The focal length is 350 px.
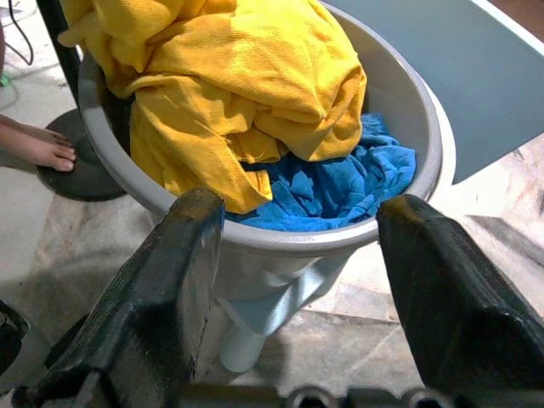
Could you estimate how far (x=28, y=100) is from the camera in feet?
3.203

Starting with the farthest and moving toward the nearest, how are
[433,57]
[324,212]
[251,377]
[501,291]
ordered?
[251,377] > [433,57] > [324,212] > [501,291]

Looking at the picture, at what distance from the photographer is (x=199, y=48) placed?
0.821 feet

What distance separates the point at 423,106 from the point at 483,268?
0.319 metres

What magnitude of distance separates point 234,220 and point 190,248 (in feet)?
0.737

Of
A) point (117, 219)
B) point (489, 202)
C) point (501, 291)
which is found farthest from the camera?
point (489, 202)

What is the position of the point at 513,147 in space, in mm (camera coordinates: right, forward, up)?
(267, 379, 61)

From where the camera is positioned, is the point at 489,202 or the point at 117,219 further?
the point at 489,202

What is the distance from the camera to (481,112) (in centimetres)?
38.9

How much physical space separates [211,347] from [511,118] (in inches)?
26.28

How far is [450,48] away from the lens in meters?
0.385

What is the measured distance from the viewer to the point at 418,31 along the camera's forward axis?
400 millimetres

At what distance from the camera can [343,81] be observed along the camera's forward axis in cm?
29.9

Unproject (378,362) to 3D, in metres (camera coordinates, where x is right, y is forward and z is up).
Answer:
(0.247, 0.796, -0.369)

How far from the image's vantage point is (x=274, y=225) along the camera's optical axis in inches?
11.65

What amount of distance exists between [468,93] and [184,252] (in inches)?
16.72

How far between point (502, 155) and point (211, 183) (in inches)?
13.15

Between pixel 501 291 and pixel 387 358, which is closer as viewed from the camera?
pixel 501 291

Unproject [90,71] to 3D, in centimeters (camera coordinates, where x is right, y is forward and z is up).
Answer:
(-14.0, 26.5, 10.1)

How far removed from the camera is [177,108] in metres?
0.257

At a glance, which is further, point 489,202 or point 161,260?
point 489,202

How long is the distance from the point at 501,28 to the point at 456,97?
0.252ft

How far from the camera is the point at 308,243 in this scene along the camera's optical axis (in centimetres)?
22.4
